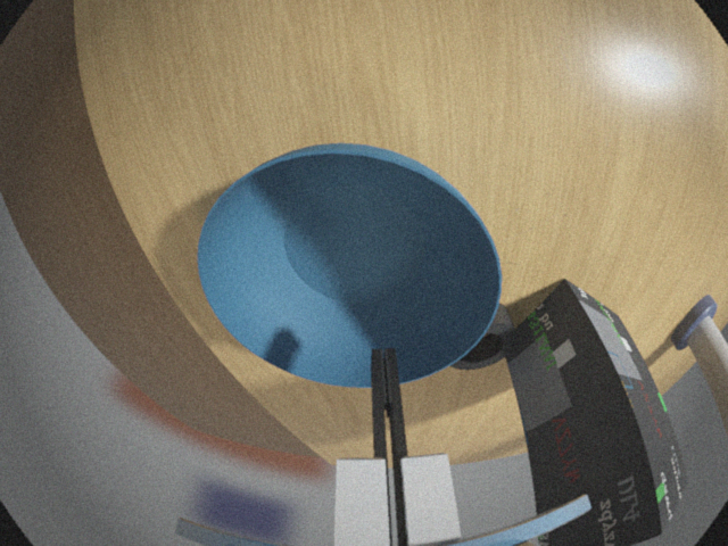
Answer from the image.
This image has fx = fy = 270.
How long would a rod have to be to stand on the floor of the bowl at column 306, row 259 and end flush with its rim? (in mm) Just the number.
43
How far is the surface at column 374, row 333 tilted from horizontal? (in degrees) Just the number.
50
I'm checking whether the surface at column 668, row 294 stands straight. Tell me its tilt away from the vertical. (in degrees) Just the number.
90
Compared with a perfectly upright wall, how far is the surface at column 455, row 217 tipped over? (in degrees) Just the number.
35
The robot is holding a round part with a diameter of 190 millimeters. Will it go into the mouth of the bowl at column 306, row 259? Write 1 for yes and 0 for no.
0
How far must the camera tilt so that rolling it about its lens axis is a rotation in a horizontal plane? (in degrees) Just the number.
39
